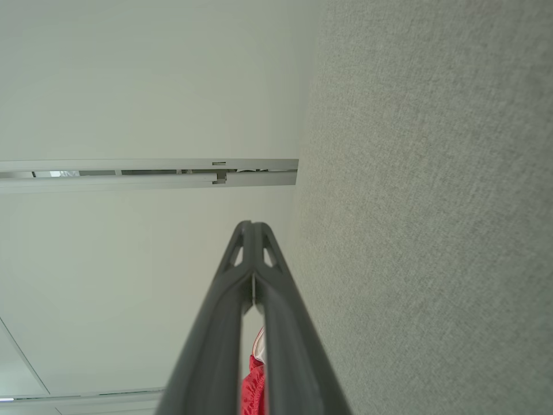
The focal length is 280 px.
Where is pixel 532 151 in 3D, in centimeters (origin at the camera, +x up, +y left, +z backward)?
(2.3, -10.3, -12.3)

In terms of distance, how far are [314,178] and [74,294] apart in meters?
0.865

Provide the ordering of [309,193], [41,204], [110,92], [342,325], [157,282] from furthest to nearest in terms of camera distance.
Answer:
[157,282], [41,204], [110,92], [309,193], [342,325]

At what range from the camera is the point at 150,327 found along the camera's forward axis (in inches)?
37.06

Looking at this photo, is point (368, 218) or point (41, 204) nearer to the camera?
point (368, 218)

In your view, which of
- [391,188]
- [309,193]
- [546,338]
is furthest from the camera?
[309,193]

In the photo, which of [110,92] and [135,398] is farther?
[135,398]

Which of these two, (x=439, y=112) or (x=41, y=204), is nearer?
(x=439, y=112)

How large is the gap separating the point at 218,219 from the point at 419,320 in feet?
2.183

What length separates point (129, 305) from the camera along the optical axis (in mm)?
873

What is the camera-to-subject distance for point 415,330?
0.624 feet

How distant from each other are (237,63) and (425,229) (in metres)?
0.580

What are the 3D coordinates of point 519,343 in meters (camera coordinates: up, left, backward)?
(-0.059, -0.105, -0.130)

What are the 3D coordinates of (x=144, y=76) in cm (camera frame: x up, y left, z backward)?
(29.2, 29.4, -60.0)

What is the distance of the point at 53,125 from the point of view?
0.607 metres

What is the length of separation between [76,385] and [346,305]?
128.7 centimetres

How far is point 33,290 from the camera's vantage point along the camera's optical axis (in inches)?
30.36

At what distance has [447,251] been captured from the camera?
16.5 cm

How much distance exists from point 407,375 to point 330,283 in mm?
116

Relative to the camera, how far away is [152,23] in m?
0.554

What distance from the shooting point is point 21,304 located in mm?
785

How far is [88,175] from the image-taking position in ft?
2.217

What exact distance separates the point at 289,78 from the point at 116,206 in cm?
54.3
